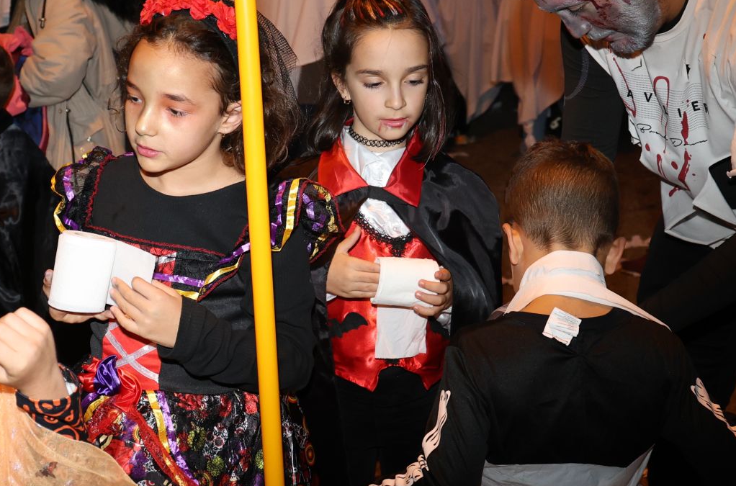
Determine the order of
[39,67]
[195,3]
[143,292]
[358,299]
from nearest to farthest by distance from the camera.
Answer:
[143,292] < [195,3] < [358,299] < [39,67]

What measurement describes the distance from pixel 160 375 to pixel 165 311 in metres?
0.39

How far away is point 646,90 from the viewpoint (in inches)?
118

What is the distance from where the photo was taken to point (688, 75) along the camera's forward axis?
9.26ft

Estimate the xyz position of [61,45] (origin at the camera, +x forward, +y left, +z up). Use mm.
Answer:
(4585, 1255, 809)

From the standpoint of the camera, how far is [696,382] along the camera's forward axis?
253 centimetres

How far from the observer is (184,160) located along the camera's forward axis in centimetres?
248

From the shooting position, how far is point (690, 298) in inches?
107

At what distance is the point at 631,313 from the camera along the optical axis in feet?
8.25

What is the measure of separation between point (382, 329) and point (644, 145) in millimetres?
843

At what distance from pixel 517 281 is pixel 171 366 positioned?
84 cm

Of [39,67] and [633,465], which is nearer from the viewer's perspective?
[633,465]

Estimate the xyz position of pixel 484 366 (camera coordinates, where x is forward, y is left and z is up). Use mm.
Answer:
(2402, -237, -253)

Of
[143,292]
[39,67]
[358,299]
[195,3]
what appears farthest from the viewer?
[39,67]

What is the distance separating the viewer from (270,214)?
7.99ft

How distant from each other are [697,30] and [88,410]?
5.46 ft

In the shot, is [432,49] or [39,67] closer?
[432,49]

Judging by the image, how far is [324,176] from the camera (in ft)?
10.0

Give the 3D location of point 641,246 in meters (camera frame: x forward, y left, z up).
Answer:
(6.89, -1.59, -0.02)

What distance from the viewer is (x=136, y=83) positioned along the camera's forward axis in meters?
2.50

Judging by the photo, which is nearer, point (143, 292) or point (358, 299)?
point (143, 292)

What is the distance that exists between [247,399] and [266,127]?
0.64m

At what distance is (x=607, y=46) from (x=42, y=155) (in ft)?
8.67
